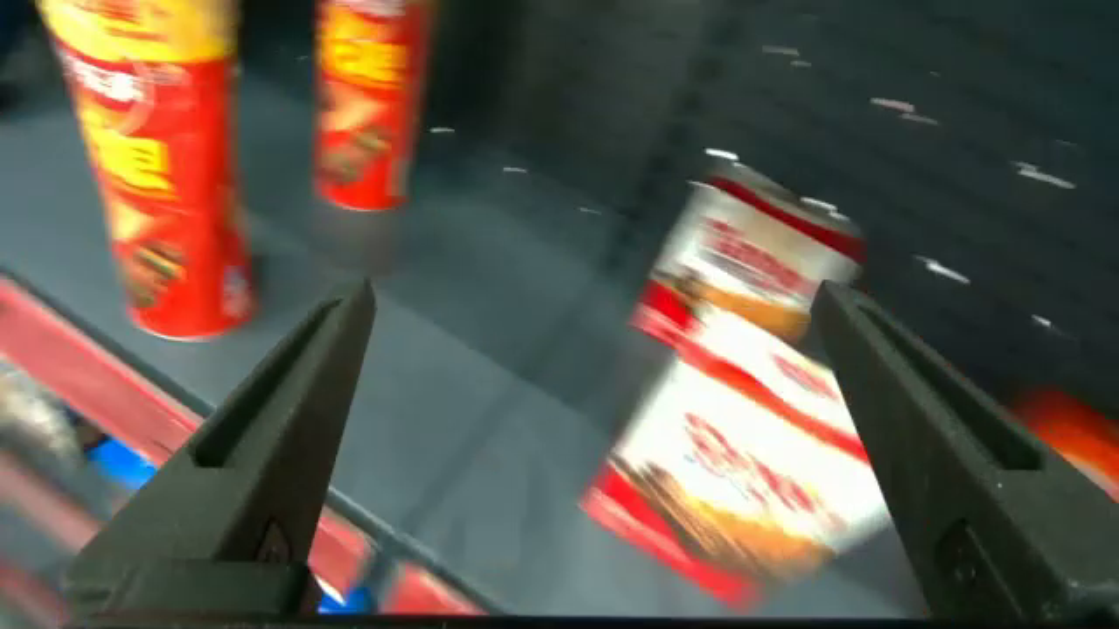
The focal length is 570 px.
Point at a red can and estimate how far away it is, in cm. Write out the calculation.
Pixel: (375, 32)
Edge pixels: (321, 103), (419, 105)
Apparent span = sqrt((419 - 321)^2 + (105 - 103)^2) = 98 px
Real span: about 6.9 cm
Depth = focal length * real span / apparent span = 570 * 6.9 / 98 = 40.1 cm
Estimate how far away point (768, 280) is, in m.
0.419
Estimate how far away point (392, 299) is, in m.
0.393
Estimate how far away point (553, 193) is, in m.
0.518
